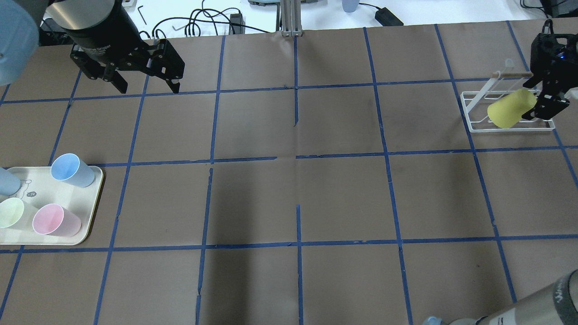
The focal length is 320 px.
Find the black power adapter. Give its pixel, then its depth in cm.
(383, 15), 116.2 cm
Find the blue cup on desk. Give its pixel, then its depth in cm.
(348, 6), 118.3 cm
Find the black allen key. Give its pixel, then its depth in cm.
(138, 7), 128.9 cm
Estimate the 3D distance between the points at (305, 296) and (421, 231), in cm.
32.3
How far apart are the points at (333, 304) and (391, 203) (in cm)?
28.9
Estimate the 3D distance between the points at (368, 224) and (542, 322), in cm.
47.5
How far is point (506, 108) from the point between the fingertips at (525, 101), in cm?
4.0
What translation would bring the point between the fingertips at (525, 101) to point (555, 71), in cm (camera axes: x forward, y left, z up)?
-12.0, 3.2, 3.8
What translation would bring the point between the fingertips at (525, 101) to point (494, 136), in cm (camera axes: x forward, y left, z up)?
12.7, -0.9, -7.2
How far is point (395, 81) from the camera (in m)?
0.974
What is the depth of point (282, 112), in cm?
94.8
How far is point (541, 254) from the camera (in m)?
0.746
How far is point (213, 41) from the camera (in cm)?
108.7
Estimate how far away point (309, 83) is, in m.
0.986
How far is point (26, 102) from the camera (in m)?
1.030
